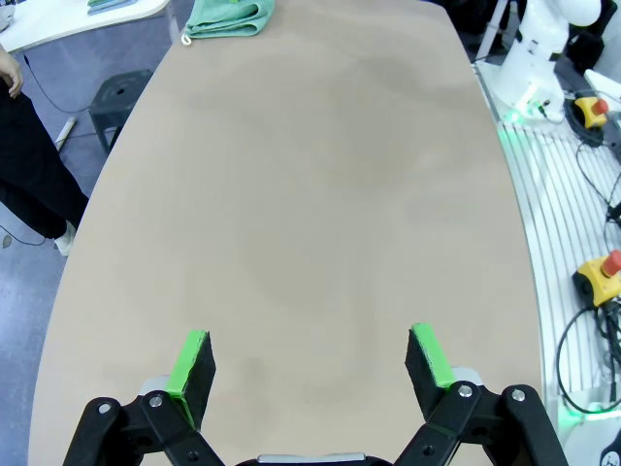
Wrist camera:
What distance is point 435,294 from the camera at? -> About 372 millimetres
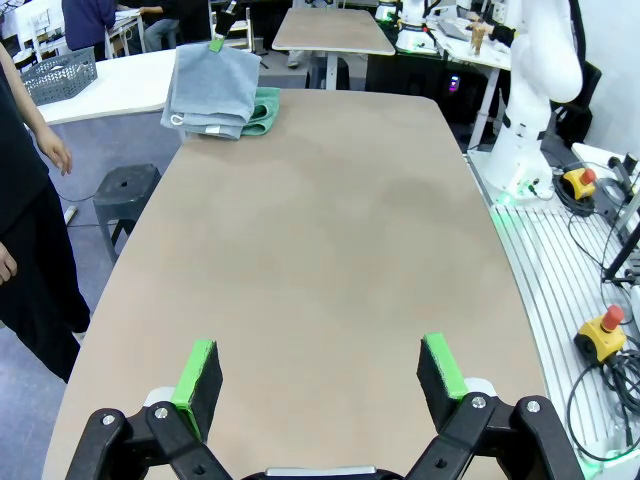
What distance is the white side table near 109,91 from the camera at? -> About 993 millimetres
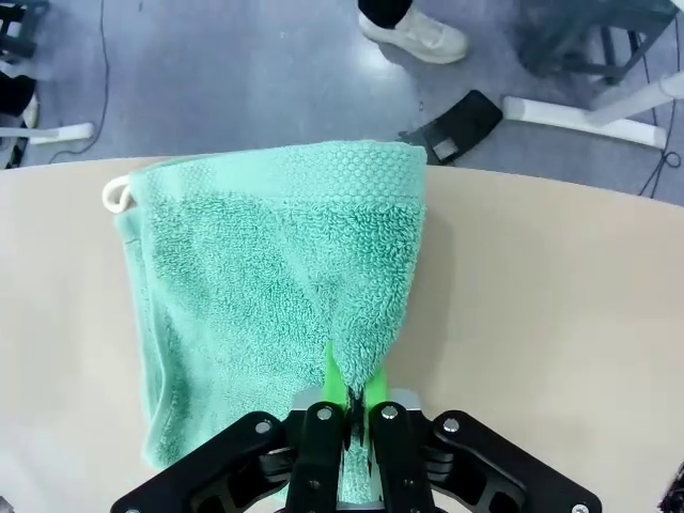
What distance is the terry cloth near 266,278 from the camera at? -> About 152 millimetres
